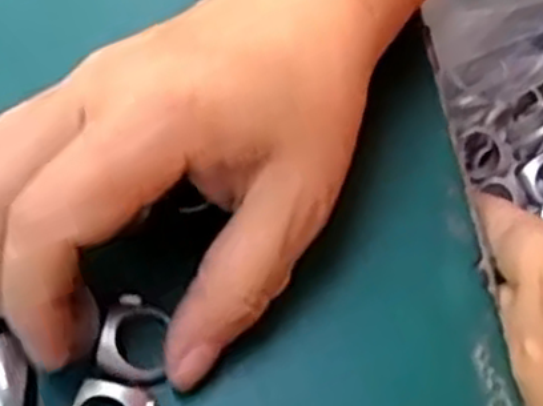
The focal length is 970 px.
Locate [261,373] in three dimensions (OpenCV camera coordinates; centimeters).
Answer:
(-0.3, 4.6, 26.5)

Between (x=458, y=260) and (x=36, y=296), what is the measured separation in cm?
11.9

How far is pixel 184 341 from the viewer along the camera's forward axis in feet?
0.831

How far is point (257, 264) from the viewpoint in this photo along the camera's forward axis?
0.254 metres

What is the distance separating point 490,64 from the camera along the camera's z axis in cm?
40.2

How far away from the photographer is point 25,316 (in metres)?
0.237

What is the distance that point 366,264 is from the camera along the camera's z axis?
0.910ft

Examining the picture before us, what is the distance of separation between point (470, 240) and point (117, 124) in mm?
112

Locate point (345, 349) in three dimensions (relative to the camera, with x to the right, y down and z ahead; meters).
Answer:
(0.020, 0.040, 0.267)

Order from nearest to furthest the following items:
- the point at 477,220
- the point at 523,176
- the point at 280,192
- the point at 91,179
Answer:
the point at 91,179
the point at 280,192
the point at 477,220
the point at 523,176

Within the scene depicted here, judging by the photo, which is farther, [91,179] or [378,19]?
[378,19]

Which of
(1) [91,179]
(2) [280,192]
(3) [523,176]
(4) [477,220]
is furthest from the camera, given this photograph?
(3) [523,176]

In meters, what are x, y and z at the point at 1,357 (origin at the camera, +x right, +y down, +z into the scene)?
(-0.070, 0.040, 0.252)

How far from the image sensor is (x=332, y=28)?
25.9cm

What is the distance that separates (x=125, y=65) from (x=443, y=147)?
10.3 centimetres

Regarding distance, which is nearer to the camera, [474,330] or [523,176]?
[474,330]

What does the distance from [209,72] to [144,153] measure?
0.027 m

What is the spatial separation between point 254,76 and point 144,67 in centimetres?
2.8

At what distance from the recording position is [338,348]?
0.877 feet

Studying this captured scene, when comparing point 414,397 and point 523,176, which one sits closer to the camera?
point 414,397

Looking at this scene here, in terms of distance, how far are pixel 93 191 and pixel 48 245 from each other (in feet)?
0.054

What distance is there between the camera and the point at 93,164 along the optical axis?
0.746 ft

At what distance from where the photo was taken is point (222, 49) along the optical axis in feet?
0.796
